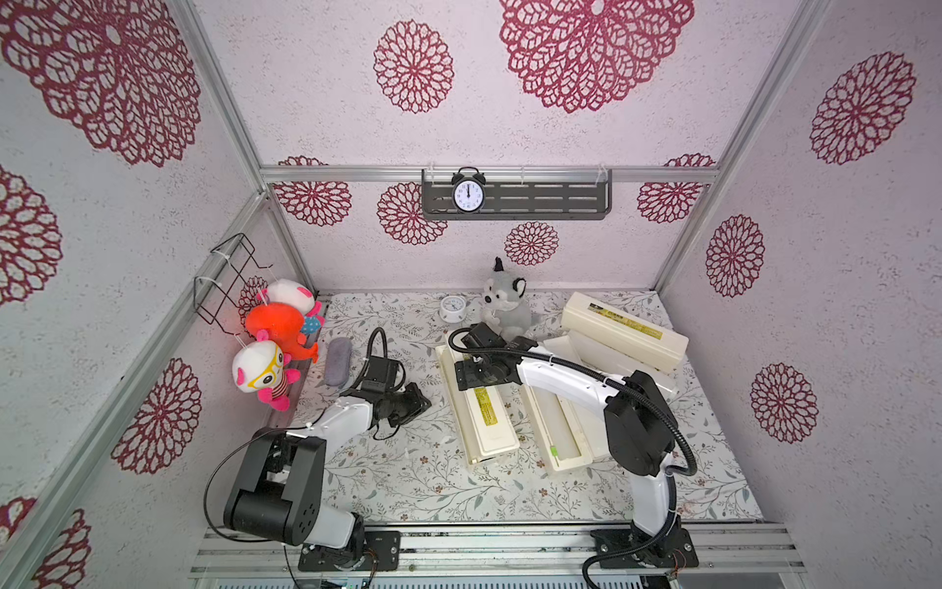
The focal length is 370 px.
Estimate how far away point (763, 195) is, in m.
0.846
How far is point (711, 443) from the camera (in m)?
0.904
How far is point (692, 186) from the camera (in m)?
1.005
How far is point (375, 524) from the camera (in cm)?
80.0
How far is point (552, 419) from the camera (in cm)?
86.9
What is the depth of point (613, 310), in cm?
107.0
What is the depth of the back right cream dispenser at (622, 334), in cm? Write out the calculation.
Physical span: about 11.7 cm
Edges: (614, 352), (629, 315)
Apparent span = sqrt((629 - 614)^2 + (352 - 315)^2) = 40 px
Depth = focal length * physical span / apparent span = 370 * 11.7 / 40 = 108.2 cm
